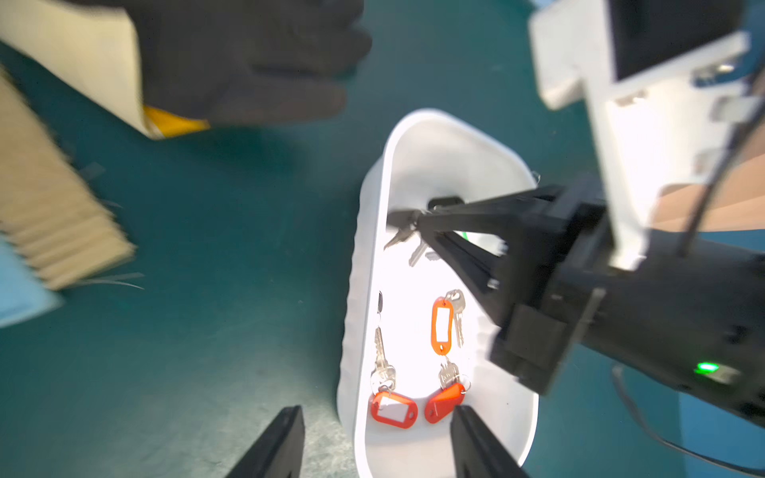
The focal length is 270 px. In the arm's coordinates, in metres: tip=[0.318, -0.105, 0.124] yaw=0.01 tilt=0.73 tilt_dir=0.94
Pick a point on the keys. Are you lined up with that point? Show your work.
Keys: pixel (383, 364)
Spot straight below the gripper: (304, 342)
Gap right in the picture: about 0.064 m
Gap up in the picture: about -0.022 m
Picture right, in the arm's axes = (cos(yaw), sin(yaw)) = (cos(0.01), sin(0.01)) = (1.000, 0.010)
Picture up, in the arm's axes = (-sin(yaw), cos(yaw)) = (-0.010, 1.000)
Move = gap right * picture right + gap up * picture up = 0.064 * (1.000, 0.010) + (-0.022) * (-0.010, 1.000) = (0.064, -0.021) m
New position = tip + move = (0.318, -0.105) + (0.064, -0.021) = (0.382, -0.126) m
Distance to move = sqrt(0.064^2 + (-0.021)^2) = 0.067 m
Lined up (within 0.02 m)? 0.067 >= 0.02, so no
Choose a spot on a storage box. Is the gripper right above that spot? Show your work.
Storage box: pixel (434, 157)
Spot straight below the gripper: (304, 342)
Gap right in the picture: about 0.084 m
Gap up in the picture: about 0.129 m
Picture right, in the arm's axes = (cos(yaw), sin(yaw)) = (cos(0.01), sin(0.01)) = (1.000, 0.010)
Picture up, in the arm's axes = (-sin(yaw), cos(yaw)) = (-0.010, 1.000)
Move = gap right * picture right + gap up * picture up = 0.084 * (1.000, 0.010) + 0.129 * (-0.010, 1.000) = (0.083, 0.130) m
New position = tip + move = (0.318, -0.105) + (0.083, 0.130) = (0.401, 0.025) m
Distance to move = sqrt(0.083^2 + 0.130^2) = 0.154 m
Lined up (within 0.02 m)? 0.154 >= 0.02, so no
